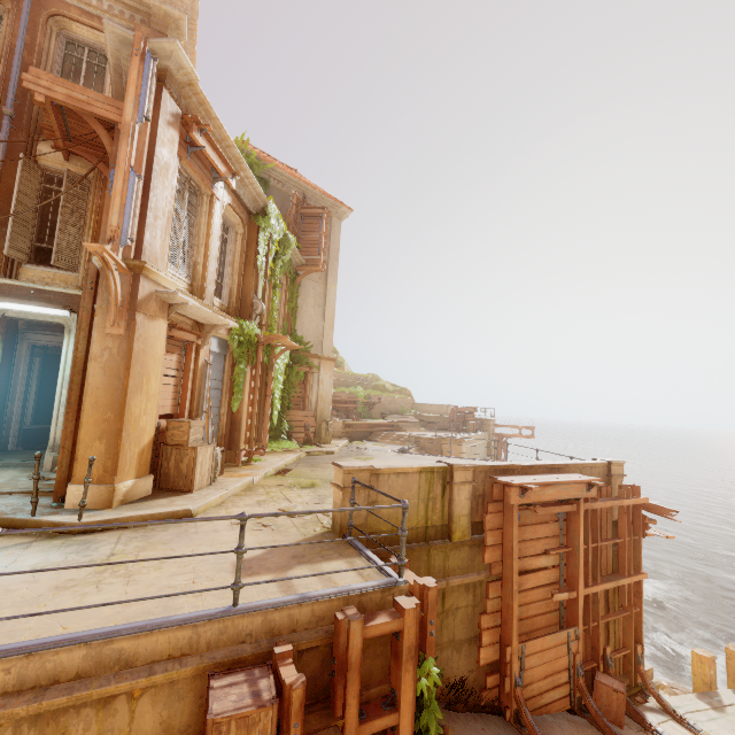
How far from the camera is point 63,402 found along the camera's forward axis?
9250 mm

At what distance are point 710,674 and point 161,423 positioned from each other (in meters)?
15.6

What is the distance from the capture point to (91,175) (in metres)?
9.95

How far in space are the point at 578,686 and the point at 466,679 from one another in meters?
2.80

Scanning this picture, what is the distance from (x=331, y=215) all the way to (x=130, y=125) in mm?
14278

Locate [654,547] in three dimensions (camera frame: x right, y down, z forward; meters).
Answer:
(23.17, 14.53, 29.72)

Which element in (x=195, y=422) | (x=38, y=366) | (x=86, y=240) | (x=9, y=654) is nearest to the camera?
(x=9, y=654)

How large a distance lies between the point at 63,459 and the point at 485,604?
8.46 metres

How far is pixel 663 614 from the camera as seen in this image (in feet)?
61.2

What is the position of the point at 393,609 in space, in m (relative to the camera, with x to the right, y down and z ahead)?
(0.31, 2.90, 4.41)

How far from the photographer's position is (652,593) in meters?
20.9

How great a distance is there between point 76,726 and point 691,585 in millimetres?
32162

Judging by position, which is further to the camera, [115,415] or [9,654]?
[115,415]

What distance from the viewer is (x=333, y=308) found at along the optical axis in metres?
20.0

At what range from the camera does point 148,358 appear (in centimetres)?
741

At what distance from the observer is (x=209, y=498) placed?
7.45m

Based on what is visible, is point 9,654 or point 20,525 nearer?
point 9,654

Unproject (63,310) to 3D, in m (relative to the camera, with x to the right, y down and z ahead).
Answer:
(-7.55, -1.41, 9.13)

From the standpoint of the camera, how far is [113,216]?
6.40m

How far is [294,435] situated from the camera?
17.8 metres

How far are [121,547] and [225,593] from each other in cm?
221

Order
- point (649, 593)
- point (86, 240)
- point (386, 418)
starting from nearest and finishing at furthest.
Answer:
point (86, 240)
point (649, 593)
point (386, 418)

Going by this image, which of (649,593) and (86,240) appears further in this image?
(649,593)
